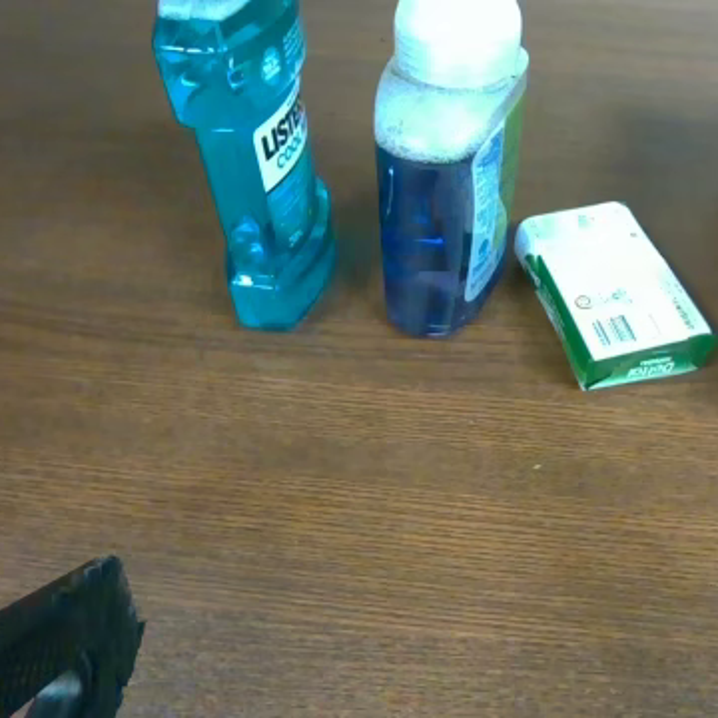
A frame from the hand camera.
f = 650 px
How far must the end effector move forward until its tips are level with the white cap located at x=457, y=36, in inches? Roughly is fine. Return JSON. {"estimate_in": 6}
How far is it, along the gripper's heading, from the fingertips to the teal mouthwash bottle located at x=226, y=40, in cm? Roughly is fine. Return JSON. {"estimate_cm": 14}
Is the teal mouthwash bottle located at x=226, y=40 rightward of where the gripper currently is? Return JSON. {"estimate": false}
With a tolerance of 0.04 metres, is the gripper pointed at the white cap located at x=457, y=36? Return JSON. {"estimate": false}
